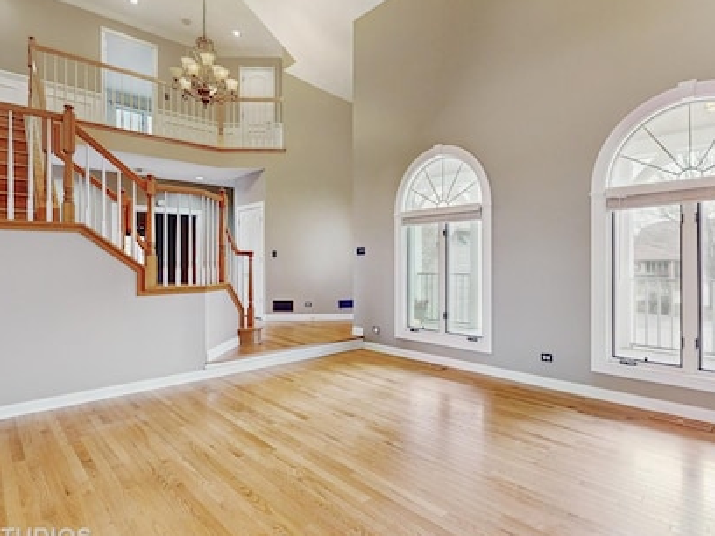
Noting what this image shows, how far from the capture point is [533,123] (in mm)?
4073

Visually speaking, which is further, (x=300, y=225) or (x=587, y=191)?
(x=300, y=225)

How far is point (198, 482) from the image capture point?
8.24 ft

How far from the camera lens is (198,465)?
2728 mm

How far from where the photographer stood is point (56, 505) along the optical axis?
92.1 inches

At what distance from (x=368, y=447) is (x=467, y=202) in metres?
3.01

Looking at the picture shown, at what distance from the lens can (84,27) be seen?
317 inches

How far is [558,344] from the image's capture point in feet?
12.9

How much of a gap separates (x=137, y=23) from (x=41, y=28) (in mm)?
1517

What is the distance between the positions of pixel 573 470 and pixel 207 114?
8682 millimetres

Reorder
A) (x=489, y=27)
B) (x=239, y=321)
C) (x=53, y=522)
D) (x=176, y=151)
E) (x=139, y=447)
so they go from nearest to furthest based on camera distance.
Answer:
(x=53, y=522) → (x=139, y=447) → (x=489, y=27) → (x=239, y=321) → (x=176, y=151)

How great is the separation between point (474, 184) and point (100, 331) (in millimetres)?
3938

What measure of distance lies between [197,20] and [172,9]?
42cm

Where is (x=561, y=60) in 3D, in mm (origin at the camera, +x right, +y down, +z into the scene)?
(1949, -1971, 3823)

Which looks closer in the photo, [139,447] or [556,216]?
[139,447]

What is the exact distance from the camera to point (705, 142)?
9.95 feet

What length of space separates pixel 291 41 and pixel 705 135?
21.7 feet

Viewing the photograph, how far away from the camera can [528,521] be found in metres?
1.98

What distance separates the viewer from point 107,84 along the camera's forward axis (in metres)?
8.07

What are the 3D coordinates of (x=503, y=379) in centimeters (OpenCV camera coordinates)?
(154, 115, 435)

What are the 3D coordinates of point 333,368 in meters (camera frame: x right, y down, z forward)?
(-0.23, 1.15, 5.04)

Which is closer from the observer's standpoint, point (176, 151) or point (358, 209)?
point (358, 209)

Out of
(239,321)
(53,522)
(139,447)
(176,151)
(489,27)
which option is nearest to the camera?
(53,522)
